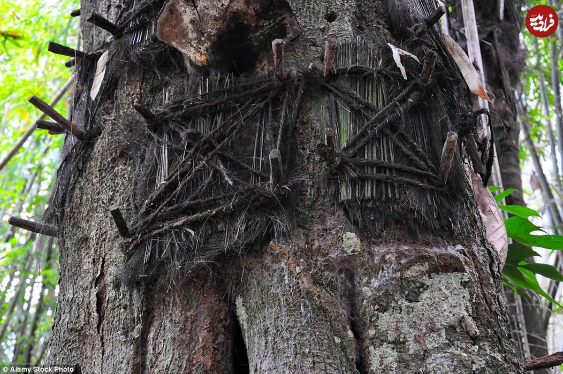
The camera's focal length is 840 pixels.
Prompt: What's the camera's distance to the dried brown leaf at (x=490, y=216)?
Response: 2.44 meters

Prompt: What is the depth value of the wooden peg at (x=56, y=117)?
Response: 2.50 meters

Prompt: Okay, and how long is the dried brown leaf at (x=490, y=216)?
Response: 0.30 meters

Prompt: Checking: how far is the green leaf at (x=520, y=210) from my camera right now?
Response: 2.87 meters

